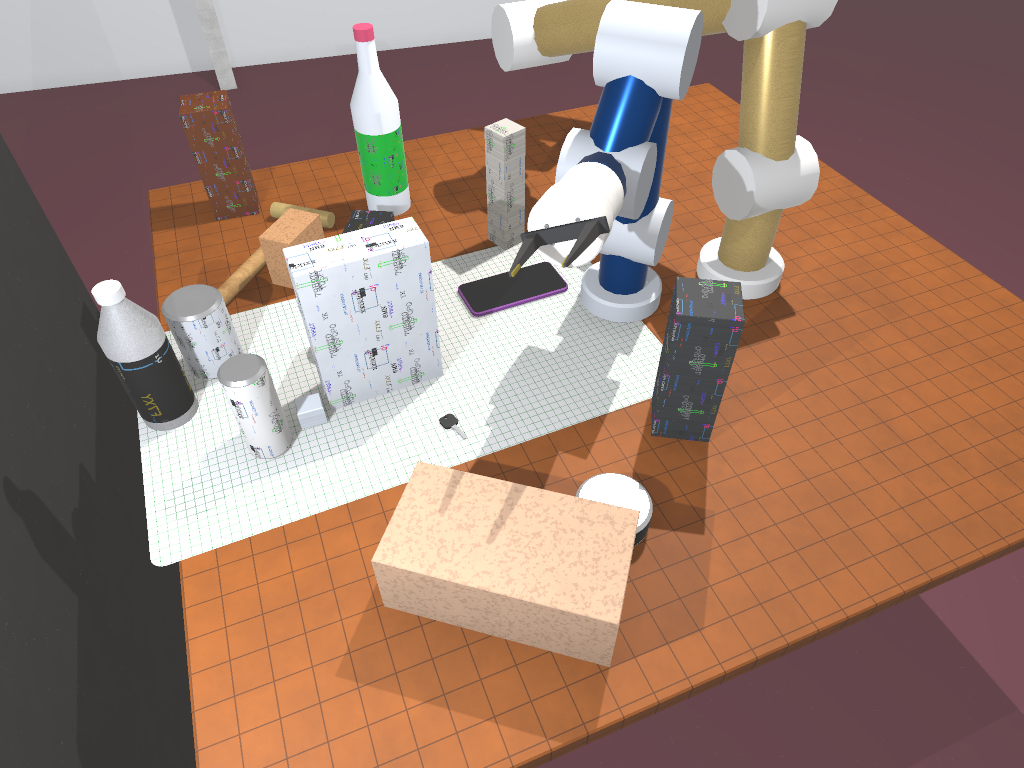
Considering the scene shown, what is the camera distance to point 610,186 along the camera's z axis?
2.463 ft

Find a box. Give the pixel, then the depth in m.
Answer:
(508, 561), 0.657 m

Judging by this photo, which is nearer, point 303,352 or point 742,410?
point 742,410

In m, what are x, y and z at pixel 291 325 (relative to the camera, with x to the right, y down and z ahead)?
(-0.323, -0.086, 1.032)

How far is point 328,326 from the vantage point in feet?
2.695

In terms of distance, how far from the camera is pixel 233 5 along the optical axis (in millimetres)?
3353

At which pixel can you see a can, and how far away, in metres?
(201,328), 0.891 metres

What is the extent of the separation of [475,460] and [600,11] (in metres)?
0.661

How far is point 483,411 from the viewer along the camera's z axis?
912 mm

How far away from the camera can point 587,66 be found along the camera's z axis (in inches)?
138.54

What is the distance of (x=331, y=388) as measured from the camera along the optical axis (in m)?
0.887

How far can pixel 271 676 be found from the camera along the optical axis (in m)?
0.676

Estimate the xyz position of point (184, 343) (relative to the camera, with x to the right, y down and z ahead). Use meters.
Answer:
(-0.421, -0.052, 0.906)

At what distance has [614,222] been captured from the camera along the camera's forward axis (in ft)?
3.081

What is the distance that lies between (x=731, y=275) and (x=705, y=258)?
0.173 feet

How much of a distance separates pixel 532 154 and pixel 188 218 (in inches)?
25.41

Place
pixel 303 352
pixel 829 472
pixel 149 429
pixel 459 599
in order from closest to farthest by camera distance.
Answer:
pixel 459 599 < pixel 829 472 < pixel 149 429 < pixel 303 352

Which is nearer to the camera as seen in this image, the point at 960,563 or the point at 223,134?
the point at 960,563

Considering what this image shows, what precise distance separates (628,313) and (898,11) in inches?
164.31
